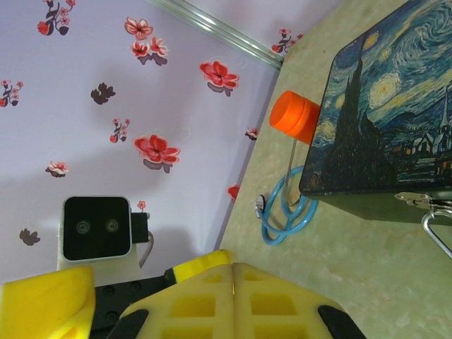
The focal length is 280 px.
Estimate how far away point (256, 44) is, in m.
0.80
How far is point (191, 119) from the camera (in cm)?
74.9
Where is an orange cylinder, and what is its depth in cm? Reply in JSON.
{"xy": [294, 116], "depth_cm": 33.3}
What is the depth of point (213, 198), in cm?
75.4
